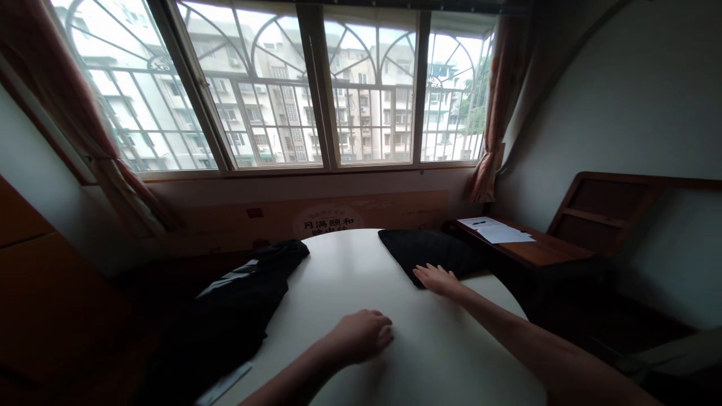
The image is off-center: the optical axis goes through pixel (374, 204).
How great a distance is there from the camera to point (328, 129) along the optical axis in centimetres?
130.9

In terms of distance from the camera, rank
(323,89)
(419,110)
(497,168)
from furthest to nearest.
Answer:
(497,168) → (419,110) → (323,89)

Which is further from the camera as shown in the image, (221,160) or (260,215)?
(260,215)

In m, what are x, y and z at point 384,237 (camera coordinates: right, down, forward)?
(0.042, 0.185, 0.755)

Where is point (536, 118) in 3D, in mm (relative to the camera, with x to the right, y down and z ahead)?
(1193, -831, 1321)

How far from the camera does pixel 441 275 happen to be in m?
0.465

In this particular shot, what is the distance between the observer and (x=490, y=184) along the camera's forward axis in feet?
5.446

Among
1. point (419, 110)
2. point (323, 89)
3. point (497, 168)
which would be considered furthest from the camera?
point (497, 168)

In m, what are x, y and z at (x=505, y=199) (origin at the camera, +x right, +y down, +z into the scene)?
(1.192, -0.053, 1.629)

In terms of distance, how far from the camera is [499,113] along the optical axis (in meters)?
1.418

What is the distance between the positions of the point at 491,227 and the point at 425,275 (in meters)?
1.243

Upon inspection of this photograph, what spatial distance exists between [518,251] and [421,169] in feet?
3.529

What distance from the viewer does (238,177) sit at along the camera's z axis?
130.5 cm

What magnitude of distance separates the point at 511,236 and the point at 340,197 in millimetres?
1317

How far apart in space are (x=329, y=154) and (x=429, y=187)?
978mm

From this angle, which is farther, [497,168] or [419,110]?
[497,168]

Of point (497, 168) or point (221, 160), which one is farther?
point (497, 168)

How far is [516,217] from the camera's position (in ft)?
5.029

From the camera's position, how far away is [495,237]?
1227 millimetres

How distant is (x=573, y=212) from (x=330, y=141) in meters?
1.793

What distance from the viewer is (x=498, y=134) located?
58.85 inches

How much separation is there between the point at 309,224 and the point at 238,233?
53.8 centimetres

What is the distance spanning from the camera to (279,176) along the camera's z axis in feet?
4.552
